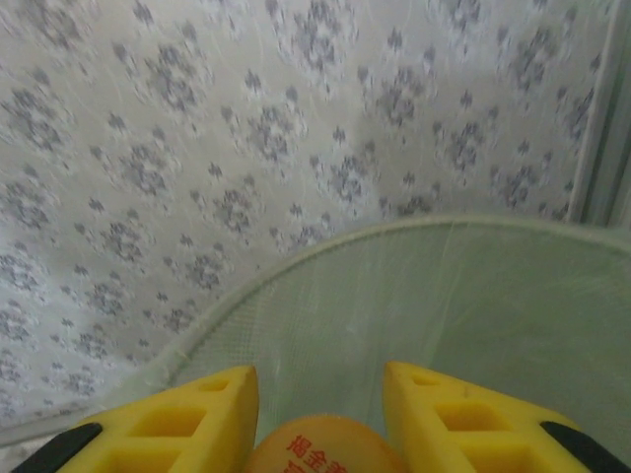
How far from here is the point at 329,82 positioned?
1.029 ft

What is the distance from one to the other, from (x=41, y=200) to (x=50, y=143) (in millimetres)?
60

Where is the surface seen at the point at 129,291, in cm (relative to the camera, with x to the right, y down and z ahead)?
(-20.5, 6.0, 42.0)

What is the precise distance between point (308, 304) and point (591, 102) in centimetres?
33.3

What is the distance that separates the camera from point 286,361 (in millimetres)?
227

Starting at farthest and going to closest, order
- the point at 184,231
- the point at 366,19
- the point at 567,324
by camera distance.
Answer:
the point at 184,231 → the point at 366,19 → the point at 567,324

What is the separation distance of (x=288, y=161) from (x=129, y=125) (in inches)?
5.31

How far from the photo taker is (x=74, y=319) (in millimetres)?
435

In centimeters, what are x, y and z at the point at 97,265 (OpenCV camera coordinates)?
(-22.6, 3.0, 39.4)

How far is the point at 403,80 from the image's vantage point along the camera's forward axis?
0.320 metres

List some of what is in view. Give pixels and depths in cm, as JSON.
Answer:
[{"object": "round translucent pale green bin", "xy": [473, 296], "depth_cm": 22.9}]

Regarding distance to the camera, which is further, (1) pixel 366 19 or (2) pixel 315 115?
(2) pixel 315 115

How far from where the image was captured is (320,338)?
0.237 meters

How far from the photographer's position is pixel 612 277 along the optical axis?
17.7 cm

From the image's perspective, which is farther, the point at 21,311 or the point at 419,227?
the point at 21,311

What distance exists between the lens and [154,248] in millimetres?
391

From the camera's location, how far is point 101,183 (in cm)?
34.1

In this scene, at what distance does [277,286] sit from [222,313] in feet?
0.110
